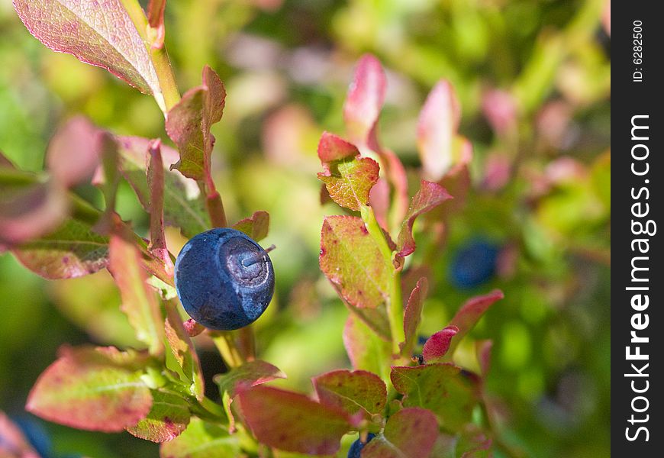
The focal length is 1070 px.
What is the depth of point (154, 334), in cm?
8.1
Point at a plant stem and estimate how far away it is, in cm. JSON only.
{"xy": [393, 278], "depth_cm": 9.2}
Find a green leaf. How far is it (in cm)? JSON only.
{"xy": [136, 291], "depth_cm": 7.8}
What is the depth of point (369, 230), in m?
0.090
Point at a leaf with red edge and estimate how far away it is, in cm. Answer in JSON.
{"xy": [158, 207], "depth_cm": 8.2}
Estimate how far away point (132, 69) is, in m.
0.090
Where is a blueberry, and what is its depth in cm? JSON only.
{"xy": [224, 278], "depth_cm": 8.6}
